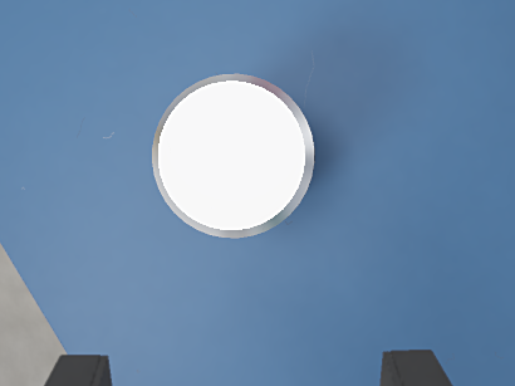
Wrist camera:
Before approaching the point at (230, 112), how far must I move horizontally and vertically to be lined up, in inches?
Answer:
0.2 in left and 0.7 in up, roughly.
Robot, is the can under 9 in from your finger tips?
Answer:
yep
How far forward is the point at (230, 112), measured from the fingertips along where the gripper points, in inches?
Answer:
5.1 in forward.
